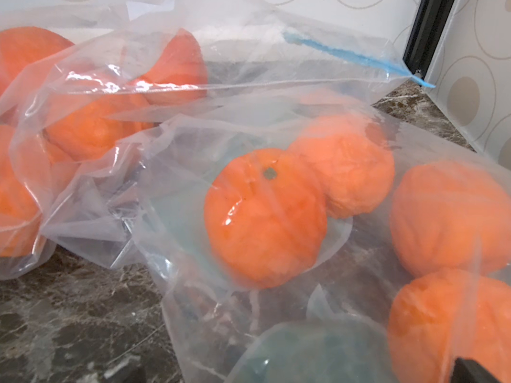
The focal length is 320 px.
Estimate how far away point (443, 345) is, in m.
0.139
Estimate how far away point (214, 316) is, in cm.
18.7
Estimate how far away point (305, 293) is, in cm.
20.2
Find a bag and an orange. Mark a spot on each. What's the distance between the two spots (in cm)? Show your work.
Bag: pixel (298, 244), depth: about 16.3 cm
Orange: pixel (266, 199), depth: about 15.7 cm
Offset across the image: about 2.7 cm
Depth offset = 16.3 - 15.7 = 0.6 cm
Total distance = sqrt(offset across the image^2 + depth offset^2) = sqrt(2.7^2 + 0.6^2) = 2.8 cm
